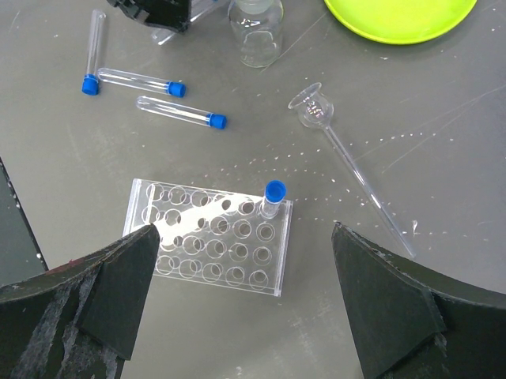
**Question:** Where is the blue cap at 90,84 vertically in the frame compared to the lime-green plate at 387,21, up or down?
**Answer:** down

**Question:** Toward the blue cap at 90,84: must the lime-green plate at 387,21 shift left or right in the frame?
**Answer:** left

